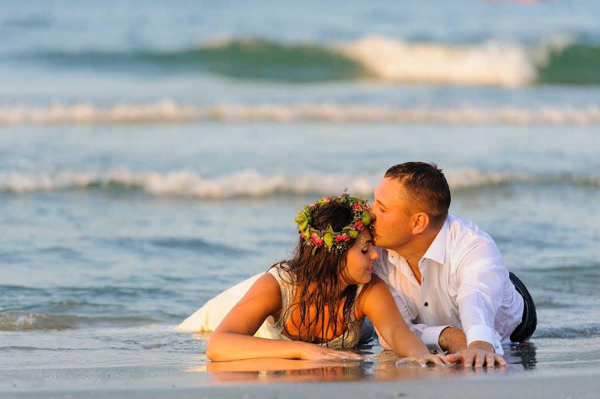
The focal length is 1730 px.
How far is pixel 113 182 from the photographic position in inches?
798

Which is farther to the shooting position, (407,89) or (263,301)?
(407,89)

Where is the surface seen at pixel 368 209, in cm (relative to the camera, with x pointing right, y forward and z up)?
(35, 891, -5)

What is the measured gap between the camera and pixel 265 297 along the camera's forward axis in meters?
8.84

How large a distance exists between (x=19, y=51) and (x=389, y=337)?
35505 millimetres

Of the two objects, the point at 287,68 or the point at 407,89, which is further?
the point at 287,68

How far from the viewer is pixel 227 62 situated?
44469mm

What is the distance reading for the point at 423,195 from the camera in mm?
8859

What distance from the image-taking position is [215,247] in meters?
15.2

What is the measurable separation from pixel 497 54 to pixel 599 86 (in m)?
2.89

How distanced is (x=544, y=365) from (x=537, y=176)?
1267cm

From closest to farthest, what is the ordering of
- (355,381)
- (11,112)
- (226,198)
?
(355,381), (226,198), (11,112)

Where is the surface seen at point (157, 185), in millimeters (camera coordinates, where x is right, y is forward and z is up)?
(-1656, 20047, 166)

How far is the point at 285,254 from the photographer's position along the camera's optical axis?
1496 centimetres

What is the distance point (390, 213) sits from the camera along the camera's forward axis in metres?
8.90

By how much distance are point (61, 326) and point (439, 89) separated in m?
25.7

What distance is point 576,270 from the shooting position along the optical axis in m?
13.9

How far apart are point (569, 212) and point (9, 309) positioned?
306 inches

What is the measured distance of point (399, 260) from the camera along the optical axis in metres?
9.45

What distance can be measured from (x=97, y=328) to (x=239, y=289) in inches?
55.8

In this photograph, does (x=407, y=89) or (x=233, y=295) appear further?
(x=407, y=89)

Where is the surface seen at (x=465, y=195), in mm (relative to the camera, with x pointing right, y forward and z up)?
(1883, 19672, 42)

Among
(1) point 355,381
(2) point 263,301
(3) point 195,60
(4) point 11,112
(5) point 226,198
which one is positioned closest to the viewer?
(1) point 355,381
